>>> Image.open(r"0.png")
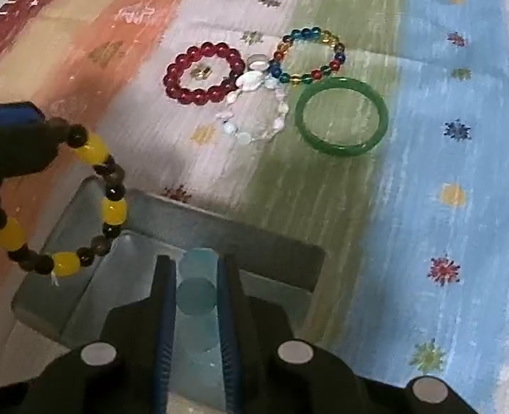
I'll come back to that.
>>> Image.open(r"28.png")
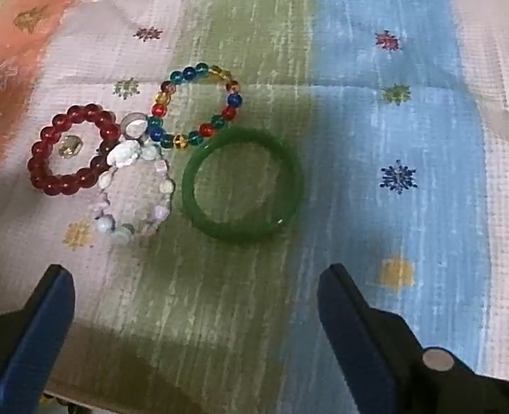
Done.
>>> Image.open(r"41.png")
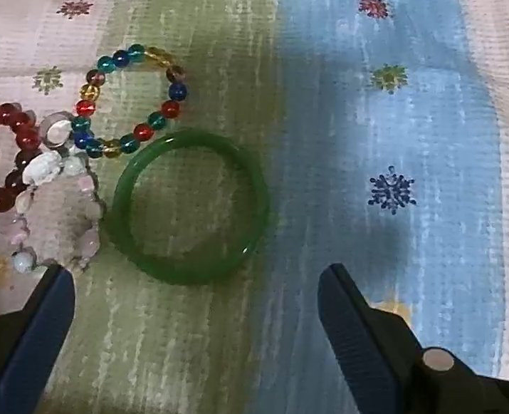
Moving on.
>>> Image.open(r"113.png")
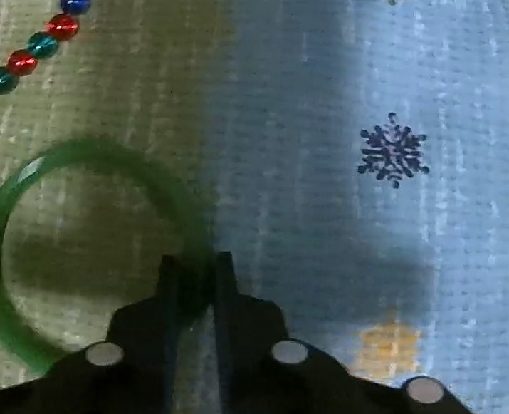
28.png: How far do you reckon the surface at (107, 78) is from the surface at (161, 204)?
I'd say 0.125 m.
